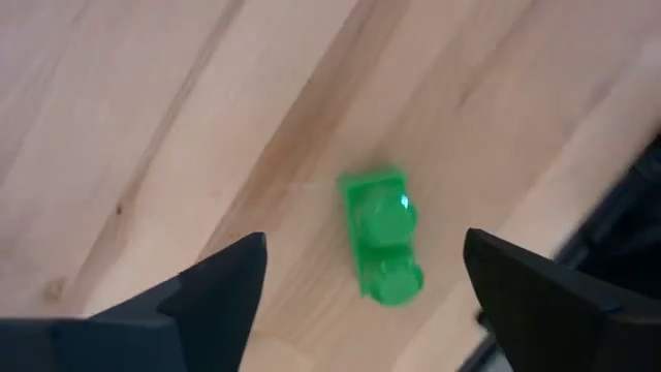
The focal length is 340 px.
| the green block ahead of fingertips along the tool axis | 44 mm |
| the green block sideways correction | right: 13 mm |
